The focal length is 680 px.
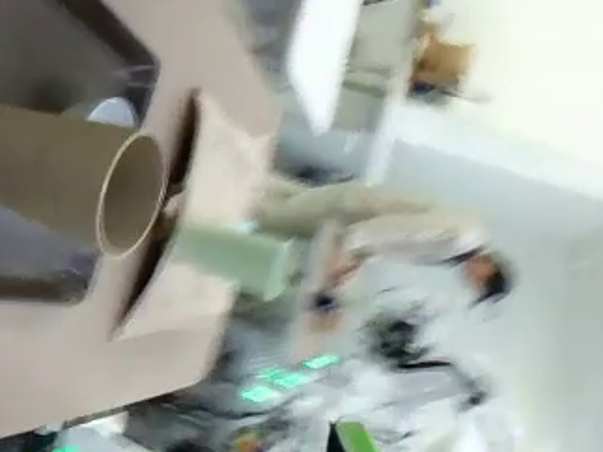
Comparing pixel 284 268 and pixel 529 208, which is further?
pixel 529 208

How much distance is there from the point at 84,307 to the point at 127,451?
1.706ft

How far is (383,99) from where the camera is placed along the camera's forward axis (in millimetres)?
4103

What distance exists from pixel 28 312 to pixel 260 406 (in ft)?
7.079

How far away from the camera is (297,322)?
2.796 meters

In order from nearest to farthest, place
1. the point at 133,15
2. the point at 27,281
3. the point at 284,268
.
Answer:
the point at 27,281, the point at 133,15, the point at 284,268

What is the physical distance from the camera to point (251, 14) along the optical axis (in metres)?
3.690

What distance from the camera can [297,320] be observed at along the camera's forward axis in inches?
109.74

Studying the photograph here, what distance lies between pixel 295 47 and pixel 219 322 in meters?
0.602

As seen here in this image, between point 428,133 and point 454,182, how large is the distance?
0.554 m

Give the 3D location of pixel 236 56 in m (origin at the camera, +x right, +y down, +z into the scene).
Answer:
(-0.097, -0.263, 1.027)

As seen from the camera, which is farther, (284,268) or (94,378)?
(284,268)

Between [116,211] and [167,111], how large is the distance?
402mm

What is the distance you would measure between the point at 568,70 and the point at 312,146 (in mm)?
1961

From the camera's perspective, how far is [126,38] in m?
0.644

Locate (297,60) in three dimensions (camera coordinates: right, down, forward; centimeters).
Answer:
(-0.3, -36.1, 145.5)

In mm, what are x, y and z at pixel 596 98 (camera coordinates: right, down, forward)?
(2117, -896, 4475)

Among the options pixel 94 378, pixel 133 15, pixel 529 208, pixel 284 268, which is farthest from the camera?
pixel 529 208

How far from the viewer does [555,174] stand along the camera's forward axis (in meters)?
4.161

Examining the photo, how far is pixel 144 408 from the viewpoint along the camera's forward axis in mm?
2809

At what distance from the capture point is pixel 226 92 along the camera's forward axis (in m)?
1.036

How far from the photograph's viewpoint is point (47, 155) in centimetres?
39.4

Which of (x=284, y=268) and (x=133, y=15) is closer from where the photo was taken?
(x=133, y=15)
